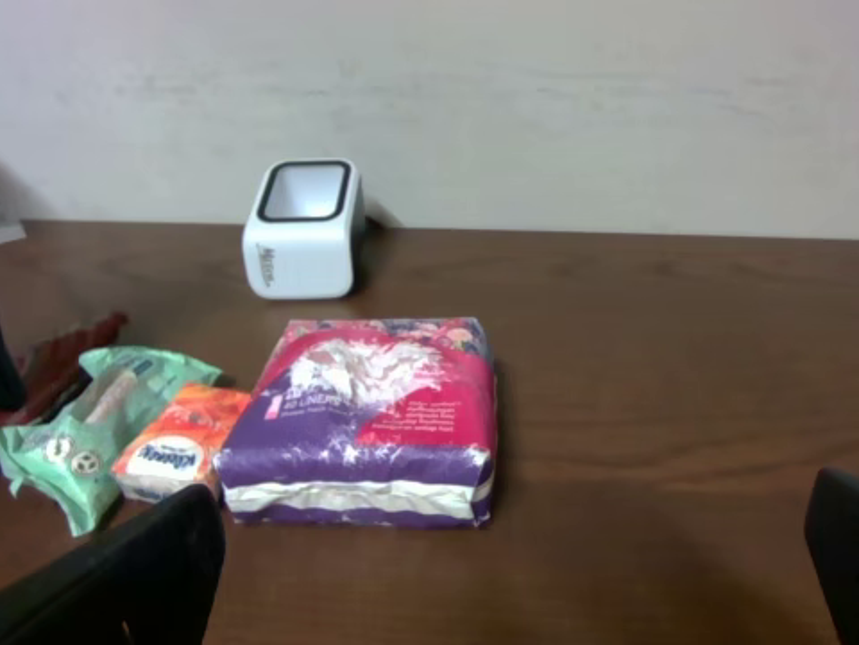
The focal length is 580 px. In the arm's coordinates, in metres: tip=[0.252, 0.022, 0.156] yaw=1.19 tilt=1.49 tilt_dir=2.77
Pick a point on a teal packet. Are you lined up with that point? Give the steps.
Teal packet: at (61, 454)
Going straight down, the gripper lands: below the image
Offset right in the image ≈ -0.225 m
Offset up in the image ≈ 0.151 m
Image right, in the arm's axes = (cos(yaw), sin(yaw)) = (cos(1.19), sin(1.19)) = (0.372, 0.928)
Image up, in the arm's axes = (-sin(yaw), cos(yaw)) = (-0.928, 0.372)
Move = offset right × image right + offset up × image up = -0.225 × (0.372, 0.928) + 0.151 × (-0.928, 0.372) = (-0.224, -0.153) m
Target = tip + move = (0.252, 0.022) + (-0.224, -0.153) = (0.028, -0.131) m
Distance to move = √((-0.224)² + (-0.153)²) = 0.271 m
Lined up (within 0.02 m)? 0.271 ≥ 0.02, so no
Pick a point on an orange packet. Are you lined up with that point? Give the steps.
Orange packet: at (163, 463)
Going straight down, the gripper lands: below the image
Offset right in the image ≈ -0.172 m
Offset up in the image ≈ 0.148 m
Image right, in the arm's axes = (cos(yaw), sin(yaw)) = (cos(1.19), sin(1.19)) = (0.372, 0.928)
Image up, in the arm's axes = (-sin(yaw), cos(yaw)) = (-0.928, 0.372)
Move = offset right × image right + offset up × image up = -0.172 × (0.372, 0.928) + 0.148 × (-0.928, 0.372) = (-0.201, -0.105) m
Target = tip + move = (0.252, 0.022) + (-0.201, -0.105) = (0.051, -0.083) m
Distance to move = √((-0.201)² + (-0.105)²) = 0.227 m
Lined up (within 0.02 m)? 0.227 ≥ 0.02, so no
